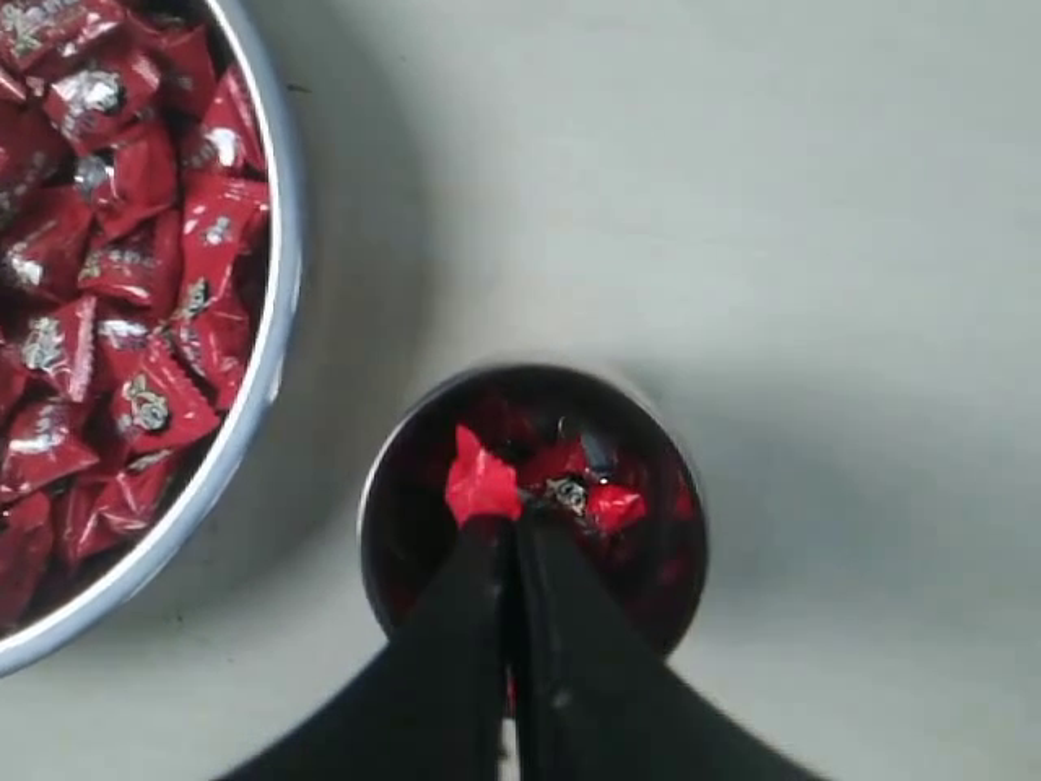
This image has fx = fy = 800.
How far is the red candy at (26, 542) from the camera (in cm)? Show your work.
Real size ≈ 2.8 cm
Opposite edges: (26, 498), (26, 607)
Size in the image = 607 − 498 = 109 px
Depth = focal length × real size / size in the image = 800 × 2.8 / 109 = 20.6 cm
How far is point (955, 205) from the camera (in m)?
0.222
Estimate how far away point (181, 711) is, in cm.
23.1
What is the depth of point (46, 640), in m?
0.193
